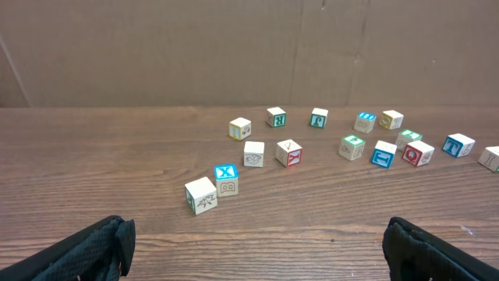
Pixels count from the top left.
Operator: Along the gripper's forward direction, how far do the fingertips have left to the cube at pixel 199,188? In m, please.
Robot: 0.187
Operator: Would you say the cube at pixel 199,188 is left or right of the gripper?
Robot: left
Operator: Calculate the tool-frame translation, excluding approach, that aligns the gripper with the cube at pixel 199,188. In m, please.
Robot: 0.062 to the left, then 0.119 down
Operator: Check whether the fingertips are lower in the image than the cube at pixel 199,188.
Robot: yes
